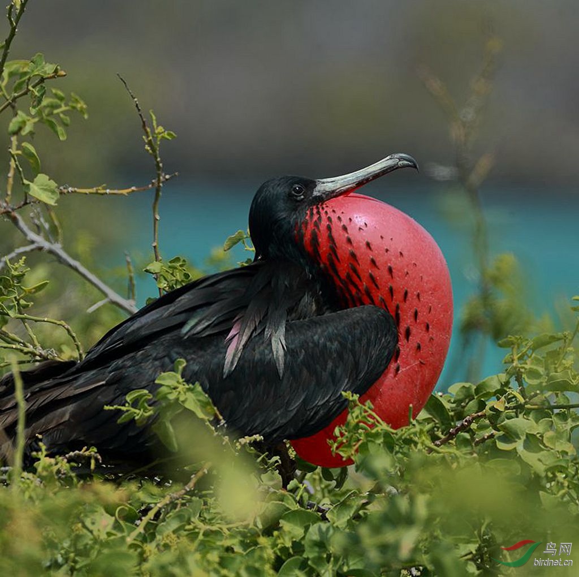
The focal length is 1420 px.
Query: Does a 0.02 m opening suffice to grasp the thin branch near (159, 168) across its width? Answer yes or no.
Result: yes
